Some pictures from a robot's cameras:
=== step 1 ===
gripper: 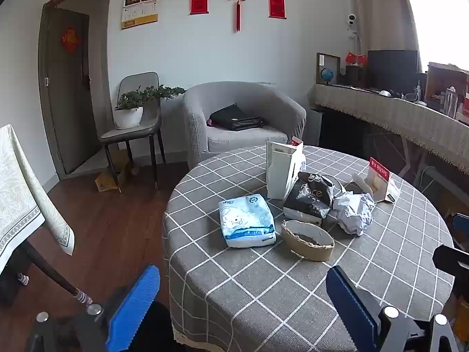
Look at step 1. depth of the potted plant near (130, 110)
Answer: 1133 millimetres
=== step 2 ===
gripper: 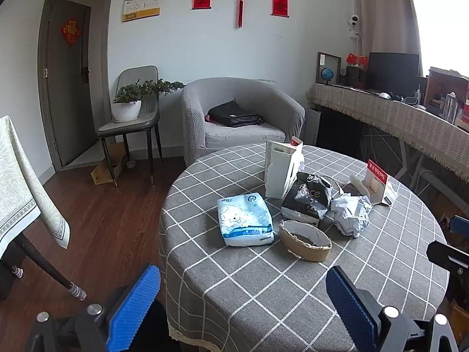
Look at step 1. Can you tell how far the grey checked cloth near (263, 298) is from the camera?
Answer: 169 millimetres
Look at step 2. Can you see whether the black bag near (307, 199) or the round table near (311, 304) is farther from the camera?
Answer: the black bag
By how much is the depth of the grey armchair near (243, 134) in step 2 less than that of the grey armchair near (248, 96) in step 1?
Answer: 297 millimetres
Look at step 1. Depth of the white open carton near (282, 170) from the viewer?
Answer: 269 millimetres
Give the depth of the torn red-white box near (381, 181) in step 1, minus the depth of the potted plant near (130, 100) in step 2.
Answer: -767 millimetres
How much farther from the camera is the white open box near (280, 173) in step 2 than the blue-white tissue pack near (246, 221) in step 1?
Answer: 43 millimetres
